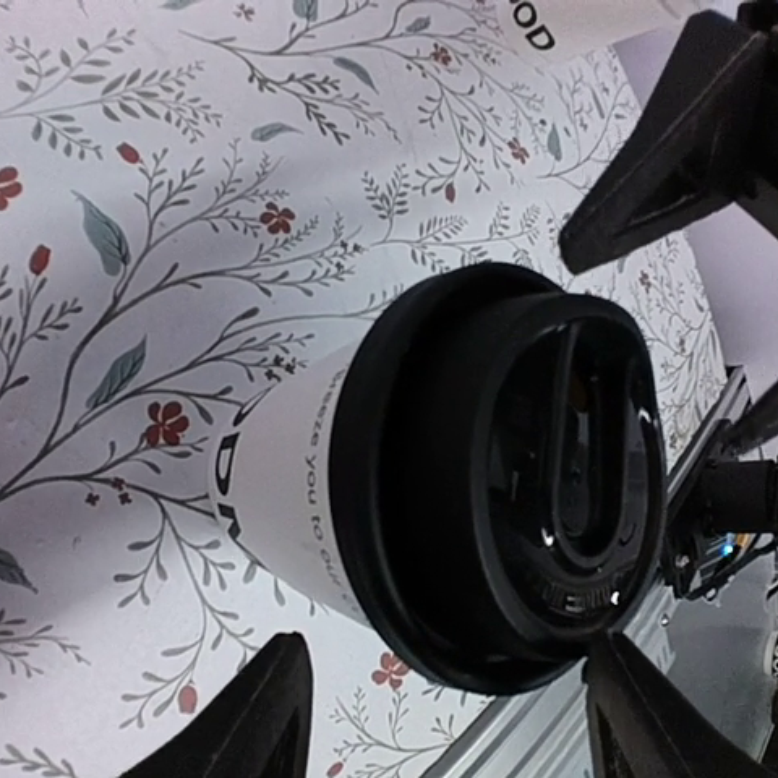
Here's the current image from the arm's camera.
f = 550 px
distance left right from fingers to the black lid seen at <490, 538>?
right: 0.6 centimetres
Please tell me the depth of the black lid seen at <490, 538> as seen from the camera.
approx. 7.9 centimetres
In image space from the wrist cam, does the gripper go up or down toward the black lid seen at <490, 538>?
up
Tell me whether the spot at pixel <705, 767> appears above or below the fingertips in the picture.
below
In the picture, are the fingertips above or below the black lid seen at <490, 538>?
below
